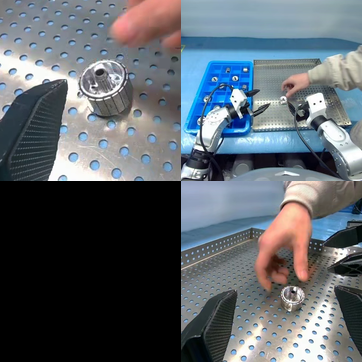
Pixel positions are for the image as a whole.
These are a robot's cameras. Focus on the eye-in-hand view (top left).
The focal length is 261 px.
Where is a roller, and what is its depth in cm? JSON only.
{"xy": [106, 87], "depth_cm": 18.4}
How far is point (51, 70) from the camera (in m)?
0.225
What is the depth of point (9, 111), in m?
0.072
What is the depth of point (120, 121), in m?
0.200
